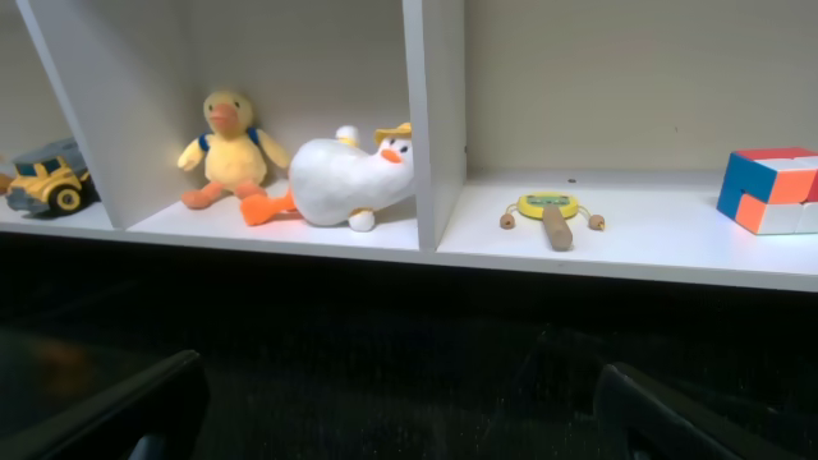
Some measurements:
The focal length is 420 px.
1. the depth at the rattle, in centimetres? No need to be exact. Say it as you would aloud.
Thirty-five centimetres.
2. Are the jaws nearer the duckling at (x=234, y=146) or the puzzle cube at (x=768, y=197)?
The puzzle cube.
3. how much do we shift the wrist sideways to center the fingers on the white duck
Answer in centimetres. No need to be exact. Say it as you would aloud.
Left by five centimetres.
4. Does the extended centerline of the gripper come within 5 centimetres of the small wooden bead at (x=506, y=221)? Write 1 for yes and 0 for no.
0
